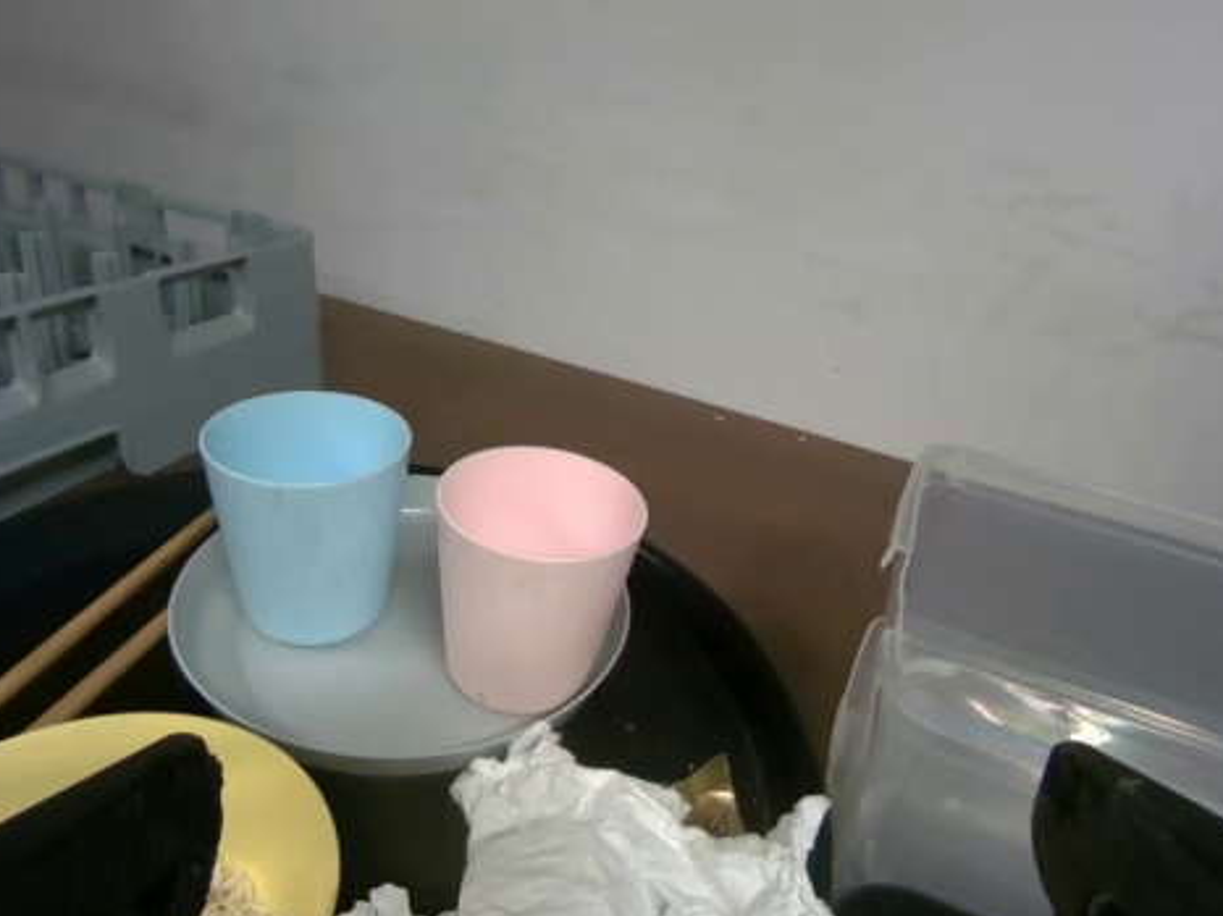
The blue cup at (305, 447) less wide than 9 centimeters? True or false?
true
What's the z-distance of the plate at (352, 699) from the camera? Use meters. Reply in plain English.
The plate at (352, 699) is at a depth of 0.329 meters.
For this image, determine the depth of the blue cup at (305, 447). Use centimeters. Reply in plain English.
In camera coordinates, the blue cup at (305, 447) has a depth of 35.3 centimeters.
